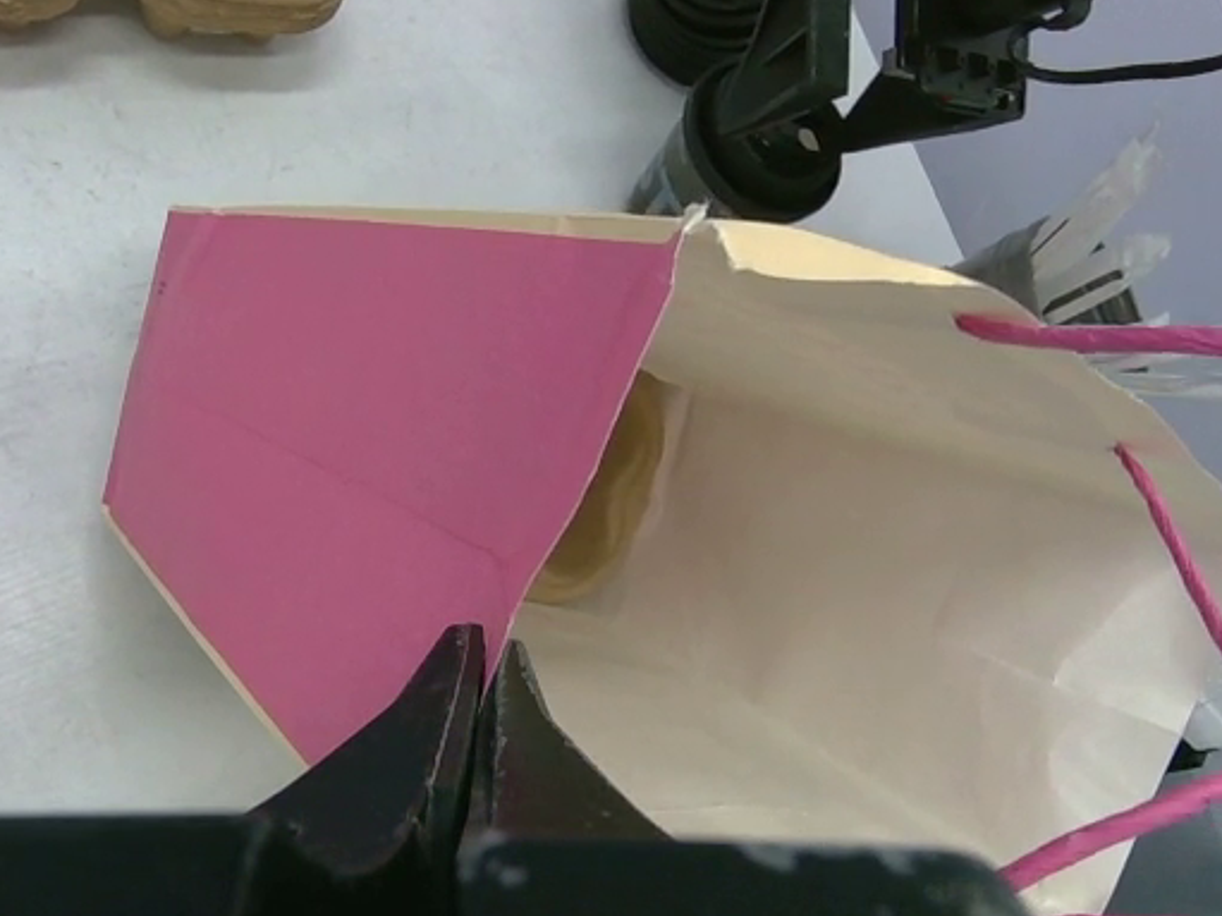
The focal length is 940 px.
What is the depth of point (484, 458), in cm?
14.7
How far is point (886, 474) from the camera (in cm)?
31.8
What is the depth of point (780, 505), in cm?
35.0
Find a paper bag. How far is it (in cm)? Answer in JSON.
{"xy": [890, 613], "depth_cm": 31.5}
